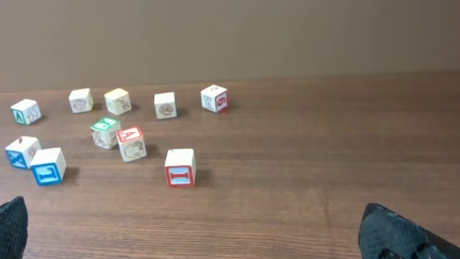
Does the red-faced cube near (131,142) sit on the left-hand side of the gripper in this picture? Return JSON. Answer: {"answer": true}
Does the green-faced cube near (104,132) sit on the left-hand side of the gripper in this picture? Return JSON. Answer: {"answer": true}
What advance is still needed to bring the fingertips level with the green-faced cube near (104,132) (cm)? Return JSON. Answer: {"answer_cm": 32.2}
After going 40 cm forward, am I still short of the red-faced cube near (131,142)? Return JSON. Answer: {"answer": false}
